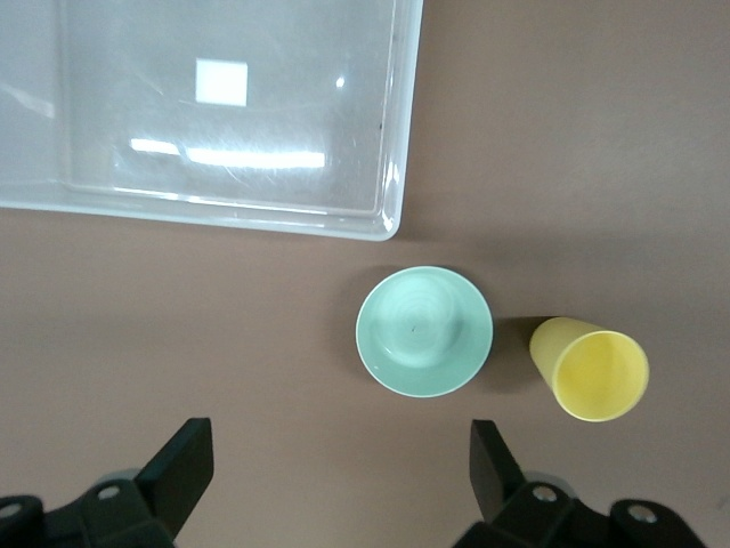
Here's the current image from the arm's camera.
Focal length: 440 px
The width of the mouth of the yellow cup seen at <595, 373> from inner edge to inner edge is 2.8 inches.
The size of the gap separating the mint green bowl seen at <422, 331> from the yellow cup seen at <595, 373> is 1.6 inches.
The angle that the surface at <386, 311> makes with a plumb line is 88°.
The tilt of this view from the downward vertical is 10°.
